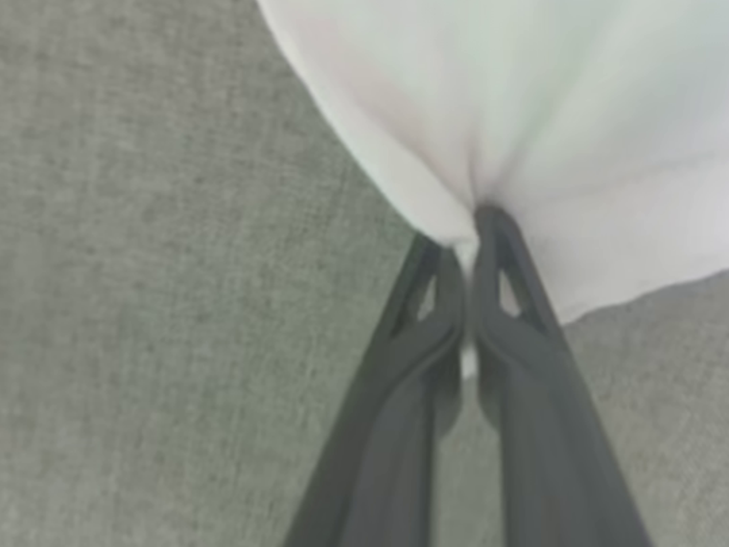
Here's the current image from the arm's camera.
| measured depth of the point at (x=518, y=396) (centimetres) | 7 |
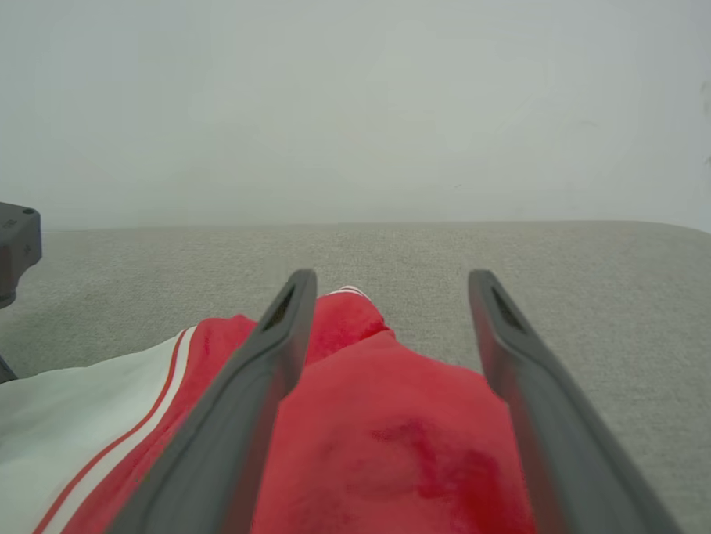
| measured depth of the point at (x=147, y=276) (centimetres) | 34 |
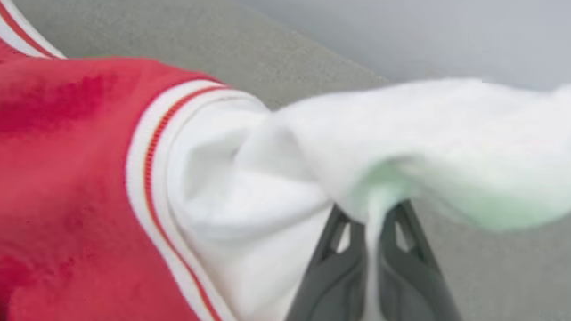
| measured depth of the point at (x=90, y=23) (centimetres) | 34 |
